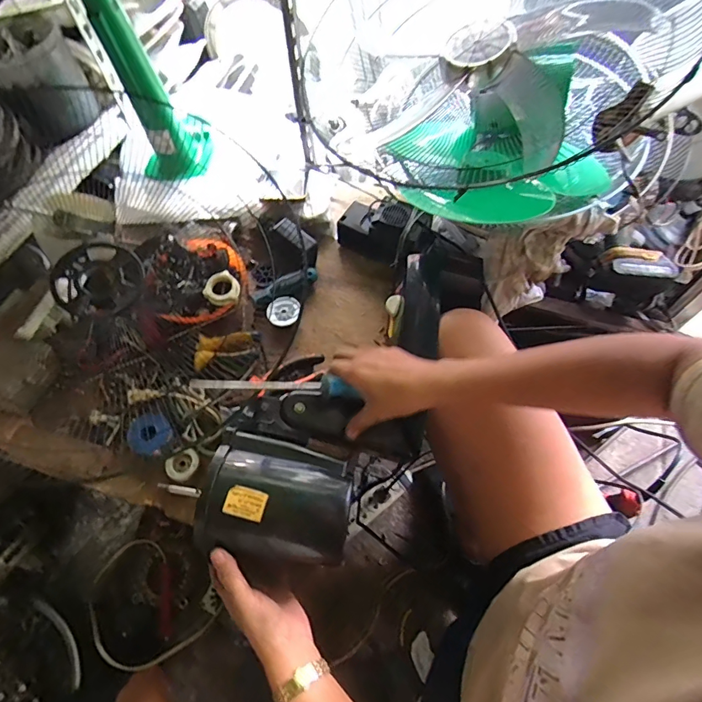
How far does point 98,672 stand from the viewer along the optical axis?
69.4 cm

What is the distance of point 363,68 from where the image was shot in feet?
3.764

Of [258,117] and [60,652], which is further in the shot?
[258,117]

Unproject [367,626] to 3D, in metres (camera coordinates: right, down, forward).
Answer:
(0.029, 0.471, 0.744)

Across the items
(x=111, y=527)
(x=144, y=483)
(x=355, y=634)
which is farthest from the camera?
(x=111, y=527)

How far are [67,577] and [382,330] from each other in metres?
0.721

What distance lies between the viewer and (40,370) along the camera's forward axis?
1.926 ft

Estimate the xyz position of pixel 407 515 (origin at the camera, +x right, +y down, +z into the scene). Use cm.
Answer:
(10.8, 31.8, 83.7)

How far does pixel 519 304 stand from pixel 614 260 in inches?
6.41

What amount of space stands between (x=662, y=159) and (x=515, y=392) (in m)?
0.597

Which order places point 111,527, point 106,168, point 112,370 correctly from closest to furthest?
point 112,370 < point 111,527 < point 106,168

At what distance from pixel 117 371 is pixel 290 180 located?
0.497 metres

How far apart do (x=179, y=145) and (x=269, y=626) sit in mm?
720

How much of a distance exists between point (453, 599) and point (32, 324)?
0.804 metres

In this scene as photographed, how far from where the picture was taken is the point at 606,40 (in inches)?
26.82

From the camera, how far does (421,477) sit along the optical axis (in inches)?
33.38

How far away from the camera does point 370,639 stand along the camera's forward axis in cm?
73.2

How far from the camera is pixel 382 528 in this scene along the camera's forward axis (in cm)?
83.8

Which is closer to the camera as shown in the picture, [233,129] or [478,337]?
[478,337]

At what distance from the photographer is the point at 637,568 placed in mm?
250

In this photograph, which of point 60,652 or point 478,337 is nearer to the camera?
point 478,337

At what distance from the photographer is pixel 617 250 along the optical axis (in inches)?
27.99

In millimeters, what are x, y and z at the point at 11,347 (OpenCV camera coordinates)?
(-469, -5, 600)
